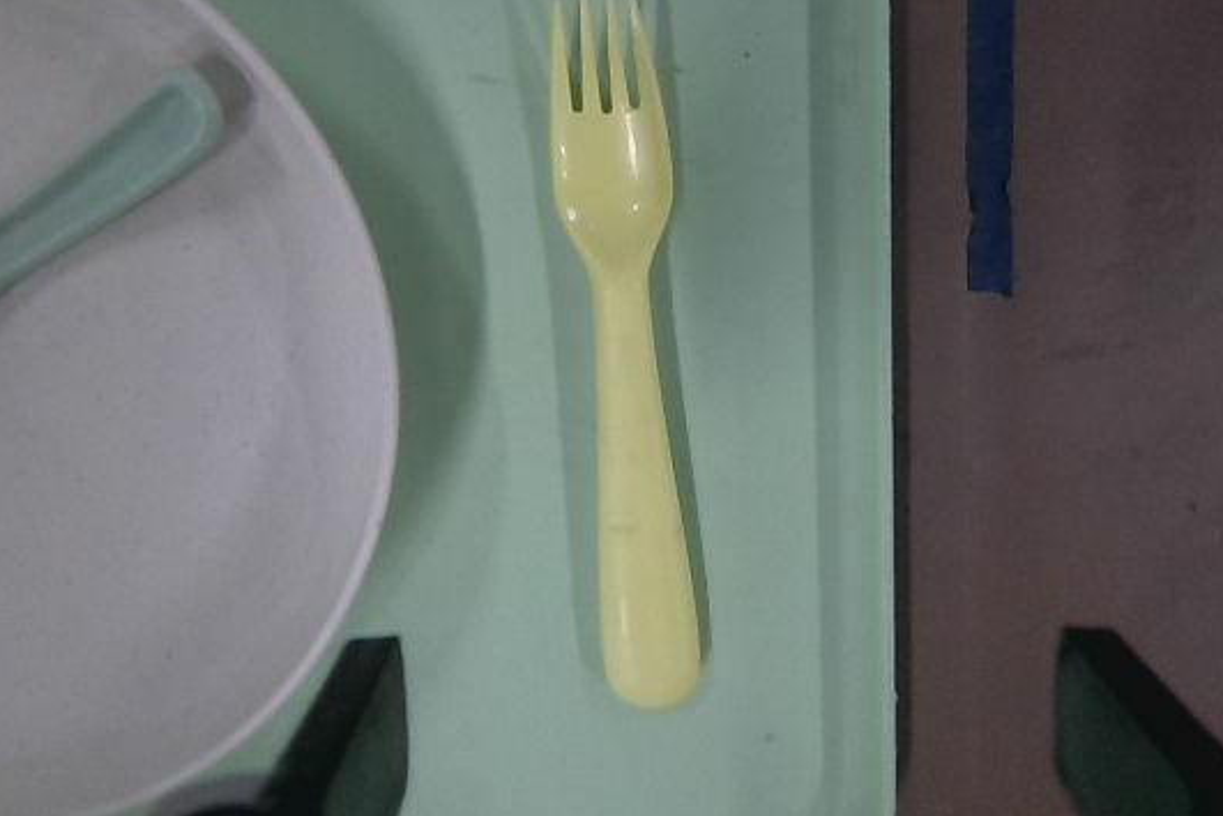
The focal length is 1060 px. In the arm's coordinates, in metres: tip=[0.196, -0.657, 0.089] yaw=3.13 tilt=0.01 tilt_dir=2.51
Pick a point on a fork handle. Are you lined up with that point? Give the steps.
Fork handle: at (648, 607)
Where the gripper would land: (696, 492)
Error right in the picture: about -0.012 m
Error up in the picture: about -0.025 m
Picture right, in the arm's axes = (cos(yaw), sin(yaw)) = (cos(3.13), sin(3.13)) = (-1.000, 0.012)
Picture up, in the arm's axes = (-sin(yaw), cos(yaw)) = (-0.012, -1.000)
Move = error right * picture right + error up * picture up = -0.012 * (-1.000, 0.012) + (-0.025) * (-0.012, -1.000) = (0.012, 0.025) m
New position = tip + move = (0.196, -0.657) + (0.012, 0.025) = (0.208, -0.632) m
Distance to move = sqrt(0.012^2 + 0.025^2) = 0.028 m
Lined up (within 0.02 m)? 0.028 >= 0.02, so no
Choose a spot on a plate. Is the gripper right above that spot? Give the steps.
Plate: at (150, 443)
Where the gripper would land: (696, 492)
Error right in the picture: about -0.120 m
Error up in the picture: about 0.016 m
Picture right, in the arm's axes = (cos(yaw), sin(yaw)) = (cos(3.13), sin(3.13)) = (-1.000, 0.012)
Picture up, in the arm's axes = (-sin(yaw), cos(yaw)) = (-0.012, -1.000)
Move = error right * picture right + error up * picture up = -0.120 * (-1.000, 0.012) + 0.016 * (-0.012, -1.000) = (0.120, -0.017) m
New position = tip + move = (0.196, -0.657) + (0.120, -0.017) = (0.316, -0.674) m
Distance to move = sqrt(0.120^2 + (-0.017)^2) = 0.121 m
Lined up (within 0.02 m)? 0.121 >= 0.02, so no
